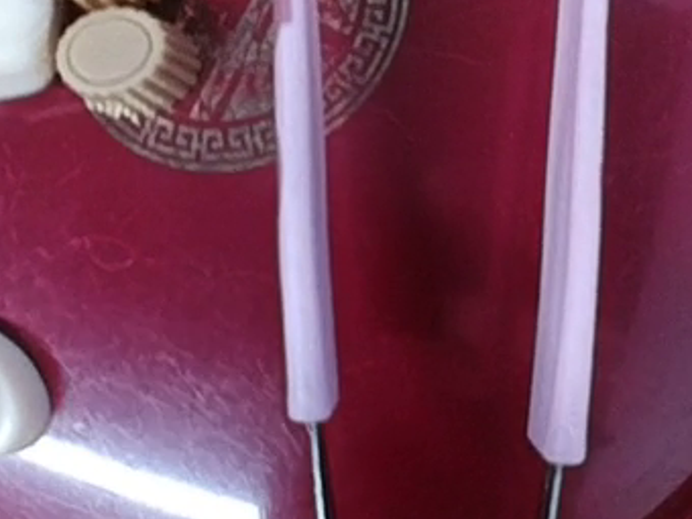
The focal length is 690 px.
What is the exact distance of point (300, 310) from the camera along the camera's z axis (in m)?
0.091

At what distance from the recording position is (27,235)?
0.432 ft

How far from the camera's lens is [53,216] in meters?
0.131

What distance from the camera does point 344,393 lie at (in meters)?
0.128

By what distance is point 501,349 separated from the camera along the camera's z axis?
126mm

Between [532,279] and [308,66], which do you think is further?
[532,279]

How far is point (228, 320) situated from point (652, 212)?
83 millimetres

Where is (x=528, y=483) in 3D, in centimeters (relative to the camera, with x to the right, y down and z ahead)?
(3.5, 4.3, 12.6)

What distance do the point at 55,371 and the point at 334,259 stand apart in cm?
6.2

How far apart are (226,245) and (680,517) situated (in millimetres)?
106

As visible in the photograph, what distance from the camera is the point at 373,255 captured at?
12.7cm

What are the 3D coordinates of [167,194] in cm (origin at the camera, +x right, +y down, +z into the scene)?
(-3.4, -1.2, 12.9)

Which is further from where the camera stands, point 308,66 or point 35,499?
point 35,499

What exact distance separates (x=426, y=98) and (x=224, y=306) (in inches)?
2.12

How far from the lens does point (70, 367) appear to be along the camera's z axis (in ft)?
0.432

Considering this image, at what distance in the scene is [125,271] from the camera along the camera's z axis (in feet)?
0.428

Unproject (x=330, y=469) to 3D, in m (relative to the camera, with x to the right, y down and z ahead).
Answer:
(-0.003, 0.040, 0.127)

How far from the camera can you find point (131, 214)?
130 mm

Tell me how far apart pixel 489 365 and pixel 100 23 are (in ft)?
0.309

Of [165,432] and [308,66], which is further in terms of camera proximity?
[165,432]

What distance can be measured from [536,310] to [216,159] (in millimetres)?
66
